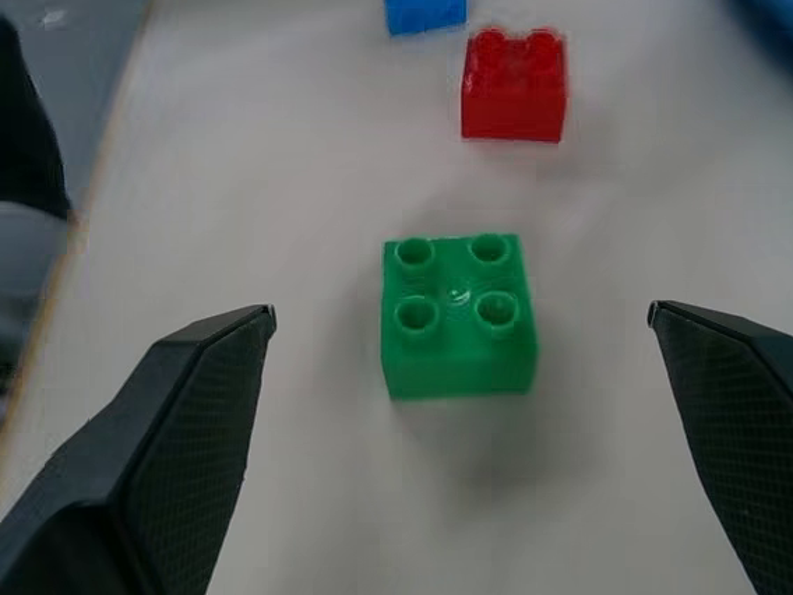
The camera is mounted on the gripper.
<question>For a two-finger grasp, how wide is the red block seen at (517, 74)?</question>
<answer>3.1 cm or so.</answer>
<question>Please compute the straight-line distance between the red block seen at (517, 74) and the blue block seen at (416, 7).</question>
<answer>Close to 6.5 cm.</answer>
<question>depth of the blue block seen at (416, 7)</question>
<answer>Depth: 20.8 cm.</answer>
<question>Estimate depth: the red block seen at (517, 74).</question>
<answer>I'd say 16.9 cm.</answer>
